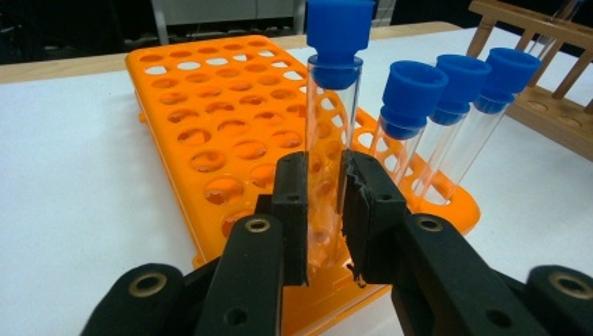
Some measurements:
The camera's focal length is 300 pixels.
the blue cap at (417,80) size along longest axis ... 23 mm
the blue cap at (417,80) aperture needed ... 14 mm
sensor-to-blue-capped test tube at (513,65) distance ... 99 mm
